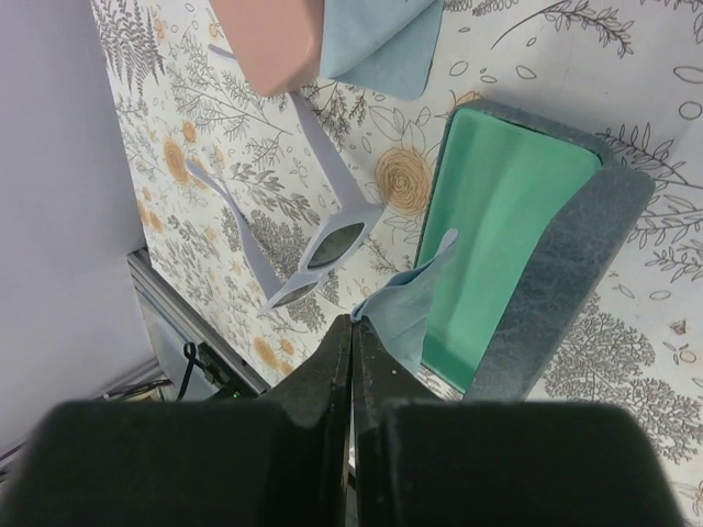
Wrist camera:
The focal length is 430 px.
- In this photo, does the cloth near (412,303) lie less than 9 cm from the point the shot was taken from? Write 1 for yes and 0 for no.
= 0
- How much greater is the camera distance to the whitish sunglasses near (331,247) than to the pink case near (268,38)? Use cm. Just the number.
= 5
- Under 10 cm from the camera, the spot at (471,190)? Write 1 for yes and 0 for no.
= 0
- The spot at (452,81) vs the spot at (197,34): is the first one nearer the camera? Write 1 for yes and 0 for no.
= 1
